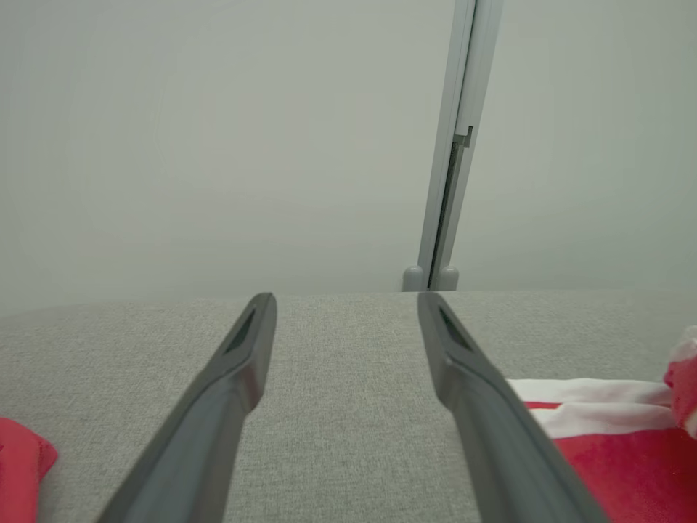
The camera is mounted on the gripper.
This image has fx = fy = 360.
[request] Distance of the post at (451, 181) from the lens?
[reply] The post at (451, 181) appears at a camera distance of 65.9 cm.
[request] distance from camera to the garment at (618, 464)?
[reply] The distance between the camera and the garment at (618, 464) comes out to 18.5 cm.
[request] distance camera the surface at (104, 247)
[reply] The depth of the surface at (104, 247) is 64.6 cm.
